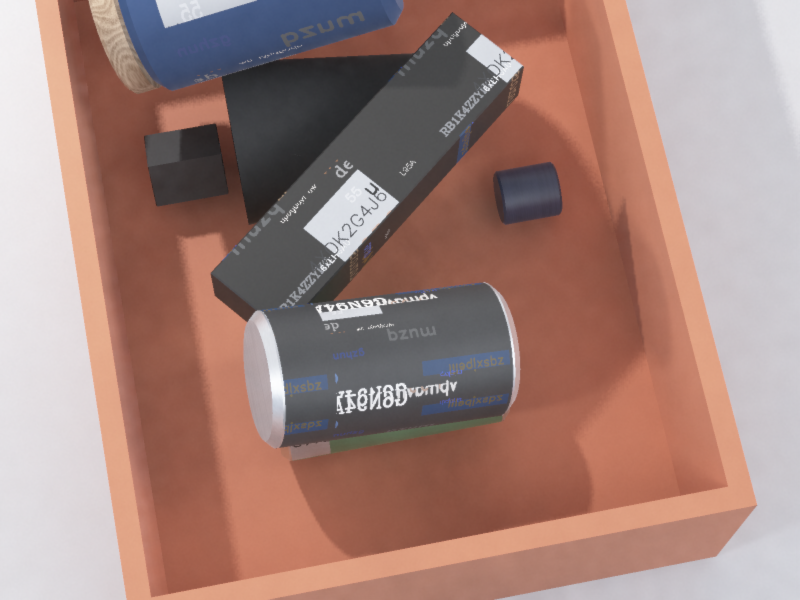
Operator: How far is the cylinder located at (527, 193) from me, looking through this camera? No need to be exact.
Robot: 108 cm
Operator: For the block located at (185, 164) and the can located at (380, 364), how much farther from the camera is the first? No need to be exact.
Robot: 16 cm
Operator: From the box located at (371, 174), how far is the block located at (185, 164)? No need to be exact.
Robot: 13 cm
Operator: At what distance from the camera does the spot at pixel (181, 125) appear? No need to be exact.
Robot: 112 cm
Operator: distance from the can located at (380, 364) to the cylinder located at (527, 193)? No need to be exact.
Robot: 20 cm
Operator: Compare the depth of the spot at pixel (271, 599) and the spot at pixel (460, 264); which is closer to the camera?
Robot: the spot at pixel (271, 599)
